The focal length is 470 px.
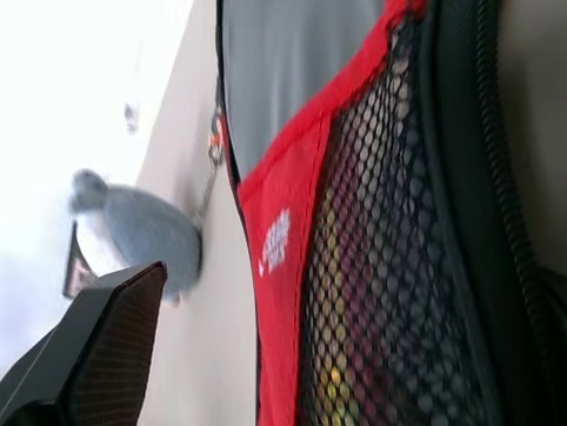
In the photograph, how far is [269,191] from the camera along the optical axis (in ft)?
0.562

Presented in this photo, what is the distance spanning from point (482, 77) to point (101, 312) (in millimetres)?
80

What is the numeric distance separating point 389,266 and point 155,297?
0.048 m

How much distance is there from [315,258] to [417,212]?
51mm

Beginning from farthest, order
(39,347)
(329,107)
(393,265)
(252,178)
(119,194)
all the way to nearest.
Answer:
(119,194), (252,178), (329,107), (393,265), (39,347)

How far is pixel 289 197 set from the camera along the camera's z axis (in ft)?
0.511

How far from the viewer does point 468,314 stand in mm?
76

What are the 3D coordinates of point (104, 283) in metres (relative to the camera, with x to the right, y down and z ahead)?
(-0.033, 0.013, 0.083)

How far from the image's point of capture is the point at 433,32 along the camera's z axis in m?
0.093

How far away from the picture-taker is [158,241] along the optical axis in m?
0.315

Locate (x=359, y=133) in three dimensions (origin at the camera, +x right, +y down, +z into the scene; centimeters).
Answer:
(1.7, -1.8, 10.7)

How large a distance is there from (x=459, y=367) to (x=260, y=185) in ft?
0.374

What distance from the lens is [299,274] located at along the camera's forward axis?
143 millimetres

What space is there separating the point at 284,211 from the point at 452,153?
8.2 cm

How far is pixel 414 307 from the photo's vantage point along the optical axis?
85 millimetres

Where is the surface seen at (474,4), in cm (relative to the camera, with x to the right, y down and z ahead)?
(3.8, -4.2, 9.6)

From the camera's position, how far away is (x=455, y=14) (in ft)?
0.311

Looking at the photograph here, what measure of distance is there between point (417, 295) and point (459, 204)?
0.018 meters

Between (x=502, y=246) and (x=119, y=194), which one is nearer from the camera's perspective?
(x=502, y=246)

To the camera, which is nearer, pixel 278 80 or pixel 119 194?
pixel 278 80

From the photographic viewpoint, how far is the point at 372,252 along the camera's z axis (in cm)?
9.9

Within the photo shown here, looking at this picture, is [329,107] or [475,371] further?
[329,107]

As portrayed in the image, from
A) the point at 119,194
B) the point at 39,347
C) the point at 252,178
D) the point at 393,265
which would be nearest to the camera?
the point at 39,347
